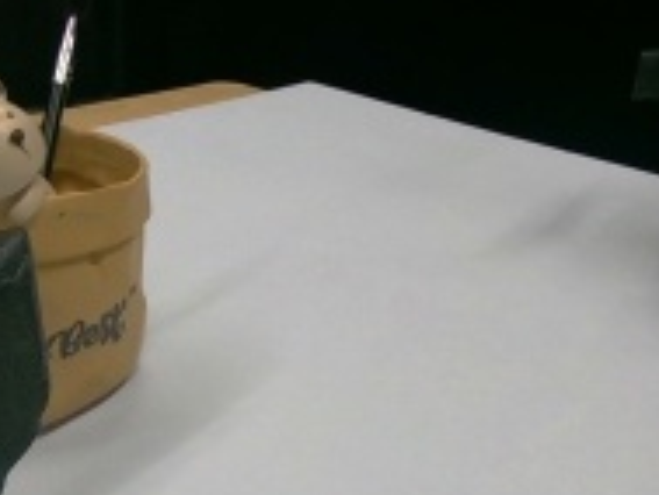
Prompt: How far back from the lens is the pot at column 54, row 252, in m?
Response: Looks like 0.210 m.

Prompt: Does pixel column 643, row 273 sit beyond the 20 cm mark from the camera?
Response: Yes.

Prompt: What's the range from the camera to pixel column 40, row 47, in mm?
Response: Estimated at 2647 mm.

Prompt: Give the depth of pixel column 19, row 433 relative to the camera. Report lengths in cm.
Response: 8.6 cm, roughly.

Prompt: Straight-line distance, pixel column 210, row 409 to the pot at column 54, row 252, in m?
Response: About 0.081 m apart.

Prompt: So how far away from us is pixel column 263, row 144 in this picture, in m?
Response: Maybe 0.543 m.

